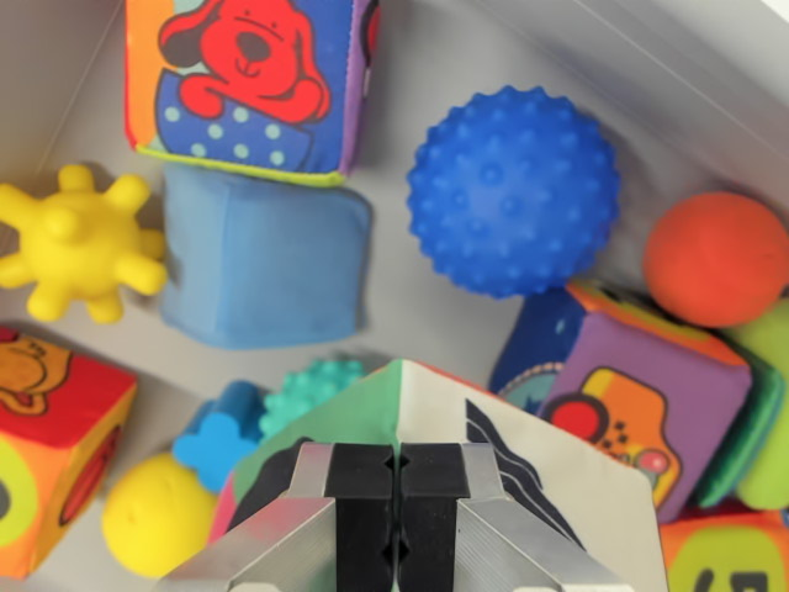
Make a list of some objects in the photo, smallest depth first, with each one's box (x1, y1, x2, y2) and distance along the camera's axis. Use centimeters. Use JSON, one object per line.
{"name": "fabric block with dog", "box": [127, 0, 378, 186], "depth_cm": 22.0}
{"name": "blue spiky ball", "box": [408, 86, 620, 297], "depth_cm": 22.2}
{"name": "purple fabric block", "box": [545, 313, 751, 523], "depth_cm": 24.6}
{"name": "yellow knobby toy", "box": [0, 165, 166, 323], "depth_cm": 25.8}
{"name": "red ball", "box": [644, 192, 789, 327], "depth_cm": 25.8}
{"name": "orange fabric block", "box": [661, 512, 789, 592], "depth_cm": 26.9}
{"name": "light blue fabric cube", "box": [161, 165, 371, 349], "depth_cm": 27.0}
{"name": "fabric block with dog", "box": [0, 328, 137, 578], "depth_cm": 28.2}
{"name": "teal bumpy toy", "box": [260, 360, 365, 439], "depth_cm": 29.2}
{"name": "yellow ball", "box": [102, 453, 217, 578], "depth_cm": 29.7}
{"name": "blue knobby toy", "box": [173, 381, 264, 493], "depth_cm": 30.1}

